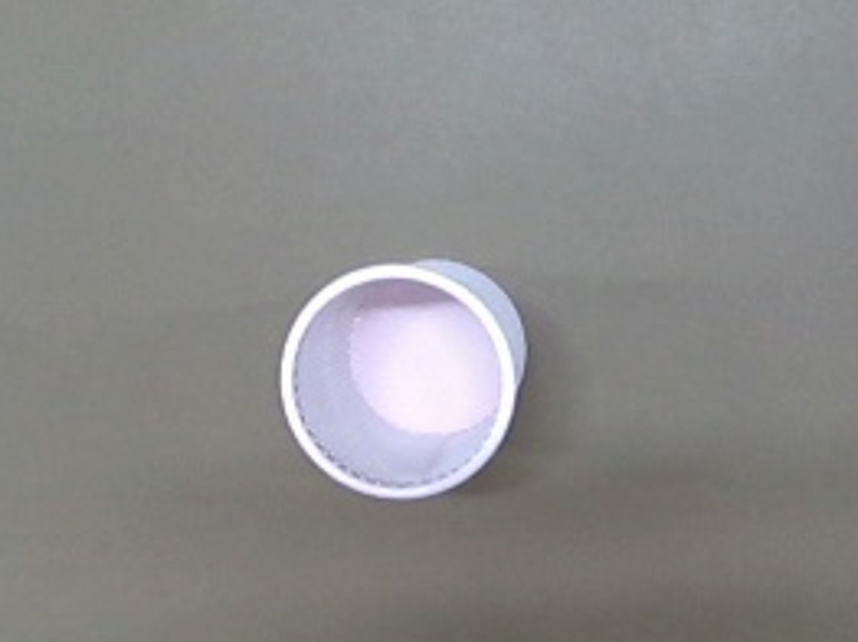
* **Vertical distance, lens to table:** 56.3 cm
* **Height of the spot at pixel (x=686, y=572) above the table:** 0.0 cm
